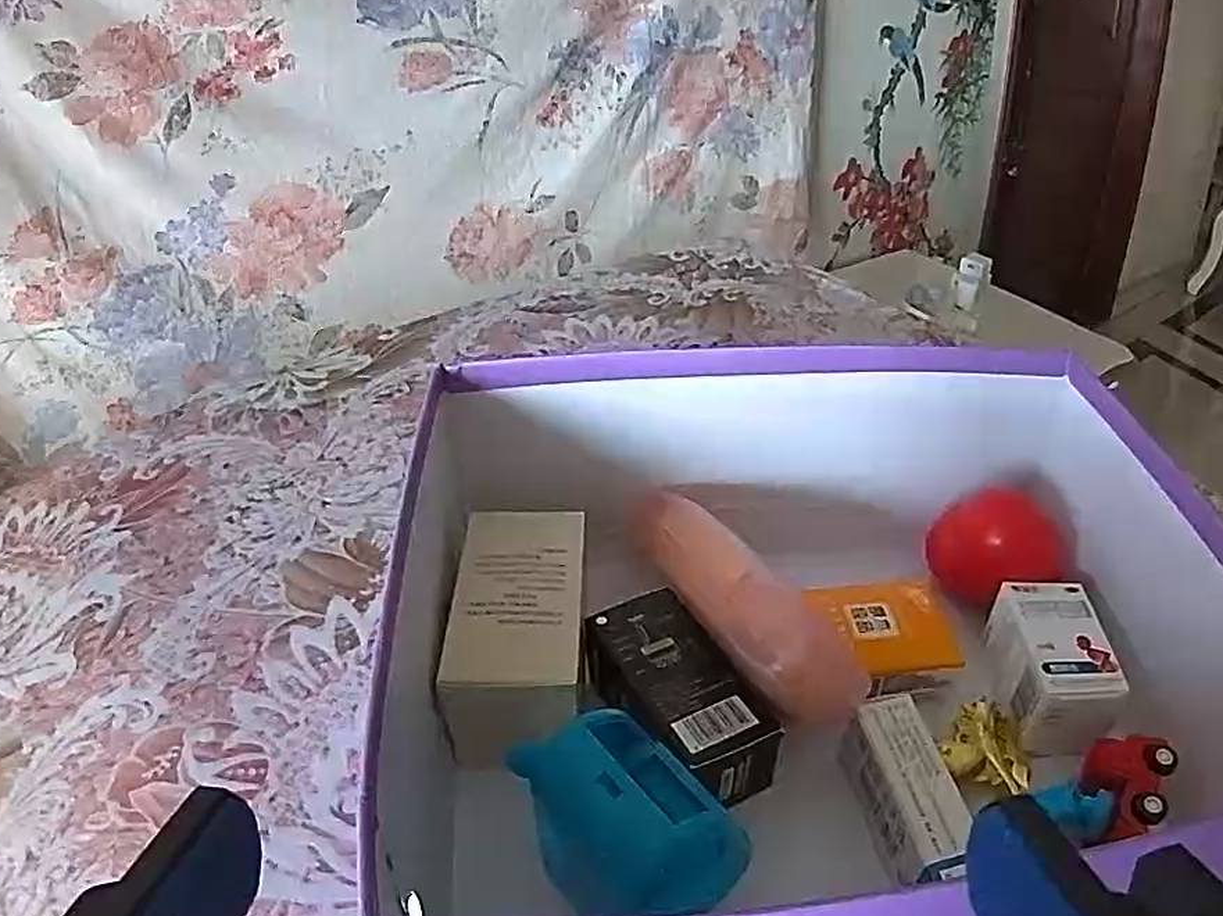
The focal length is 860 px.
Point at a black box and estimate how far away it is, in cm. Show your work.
Pixel: (680, 690)
Edge pixels: (604, 608), (757, 793)
Apparent span = sqrt((757 - 604)**2 + (793 - 608)**2) = 240 px
True span ~ 9.3 cm
Depth = focal length * true span / apparent span = 860 * 9.3 / 240 = 33.3 cm
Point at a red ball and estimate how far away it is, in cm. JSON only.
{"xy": [993, 544], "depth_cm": 35.1}
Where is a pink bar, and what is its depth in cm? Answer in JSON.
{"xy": [743, 607], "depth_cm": 29.7}
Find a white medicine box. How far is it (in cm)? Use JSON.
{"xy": [1055, 662], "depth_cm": 30.4}
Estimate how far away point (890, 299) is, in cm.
118.8
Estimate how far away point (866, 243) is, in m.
1.334
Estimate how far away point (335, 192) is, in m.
0.723
